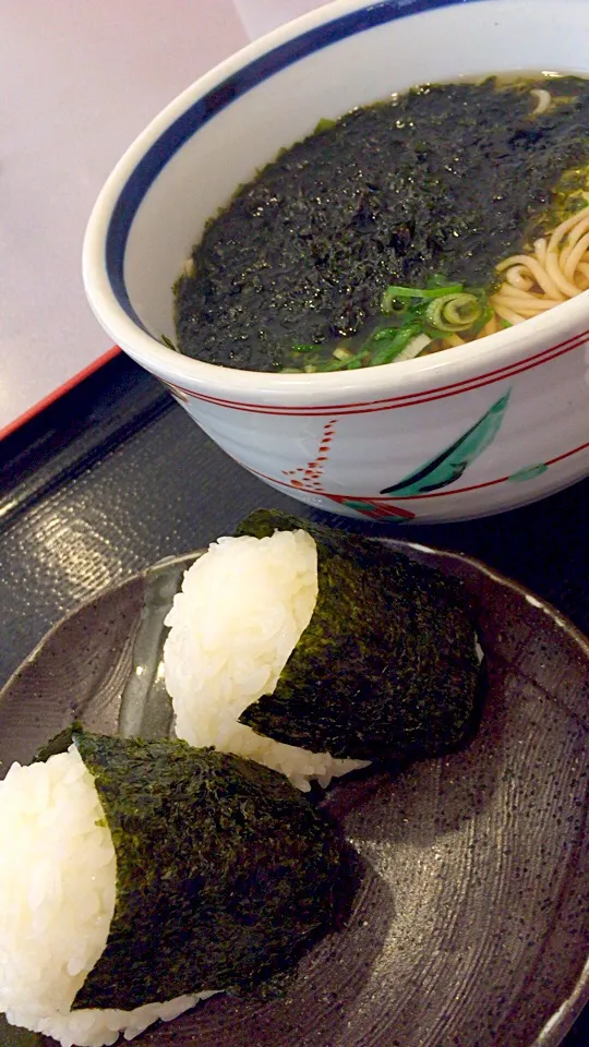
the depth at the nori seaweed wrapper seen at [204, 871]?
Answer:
0.315 m.
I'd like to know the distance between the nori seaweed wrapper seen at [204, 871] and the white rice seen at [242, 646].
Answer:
0.059 m.
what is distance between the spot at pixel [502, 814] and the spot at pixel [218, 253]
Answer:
0.176 m.
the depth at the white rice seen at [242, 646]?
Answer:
0.340 m.
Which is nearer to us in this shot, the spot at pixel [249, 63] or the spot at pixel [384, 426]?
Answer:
The spot at pixel [384, 426].
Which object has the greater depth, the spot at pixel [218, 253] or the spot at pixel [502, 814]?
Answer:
The spot at pixel [218, 253].
